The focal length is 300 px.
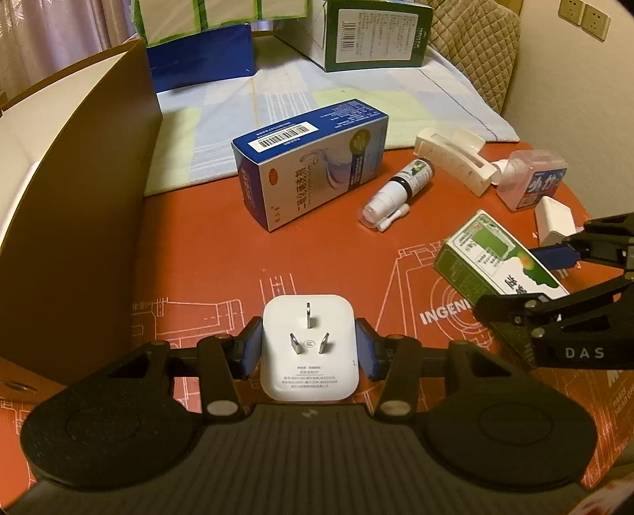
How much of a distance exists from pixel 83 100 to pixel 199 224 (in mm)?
137

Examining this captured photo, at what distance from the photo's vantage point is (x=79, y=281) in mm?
120

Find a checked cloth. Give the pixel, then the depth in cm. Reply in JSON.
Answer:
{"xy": [277, 99], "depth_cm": 34.0}

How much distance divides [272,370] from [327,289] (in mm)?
79

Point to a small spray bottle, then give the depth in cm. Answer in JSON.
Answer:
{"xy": [400, 190], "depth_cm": 22.5}

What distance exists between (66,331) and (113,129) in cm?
15.8

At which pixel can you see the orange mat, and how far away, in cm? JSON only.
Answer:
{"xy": [206, 261], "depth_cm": 20.8}

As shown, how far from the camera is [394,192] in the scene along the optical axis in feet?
0.734

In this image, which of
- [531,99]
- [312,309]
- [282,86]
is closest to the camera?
[312,309]

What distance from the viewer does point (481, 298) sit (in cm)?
16.5

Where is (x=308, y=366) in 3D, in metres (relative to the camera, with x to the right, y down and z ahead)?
(-0.001, 0.053, 0.130)

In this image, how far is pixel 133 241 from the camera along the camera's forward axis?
208 millimetres

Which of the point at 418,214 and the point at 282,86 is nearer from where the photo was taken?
the point at 418,214

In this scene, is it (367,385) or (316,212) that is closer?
(367,385)

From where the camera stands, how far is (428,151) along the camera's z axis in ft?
0.891

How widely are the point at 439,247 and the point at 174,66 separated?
427mm

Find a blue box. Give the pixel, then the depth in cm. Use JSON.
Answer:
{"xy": [202, 59], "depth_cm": 34.7}

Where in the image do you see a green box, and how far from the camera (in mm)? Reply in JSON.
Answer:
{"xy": [377, 31], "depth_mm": 360}

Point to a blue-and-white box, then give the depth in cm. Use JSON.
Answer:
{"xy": [312, 162], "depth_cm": 19.9}

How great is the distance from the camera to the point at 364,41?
14.58 inches

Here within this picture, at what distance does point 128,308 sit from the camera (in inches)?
6.96

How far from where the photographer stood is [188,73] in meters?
0.360

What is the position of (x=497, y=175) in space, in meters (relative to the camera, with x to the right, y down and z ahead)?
(0.192, -0.079, 0.252)
